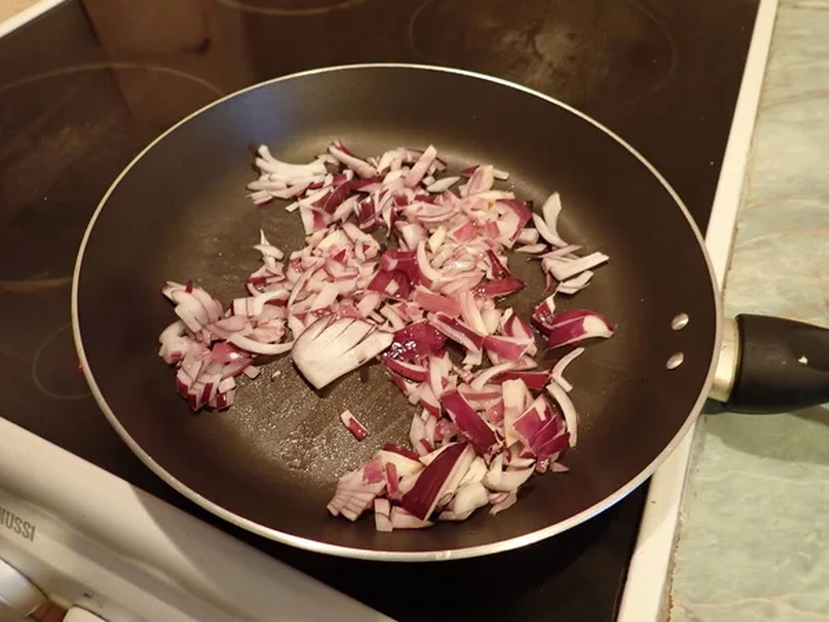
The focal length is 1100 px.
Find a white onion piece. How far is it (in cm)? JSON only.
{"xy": [337, 349], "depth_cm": 50.6}
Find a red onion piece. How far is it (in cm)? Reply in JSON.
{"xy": [435, 480], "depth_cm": 45.5}
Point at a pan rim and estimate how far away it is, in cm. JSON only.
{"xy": [397, 554], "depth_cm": 41.2}
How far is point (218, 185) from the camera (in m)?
0.573
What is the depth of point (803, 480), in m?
0.460
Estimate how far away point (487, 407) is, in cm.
49.2
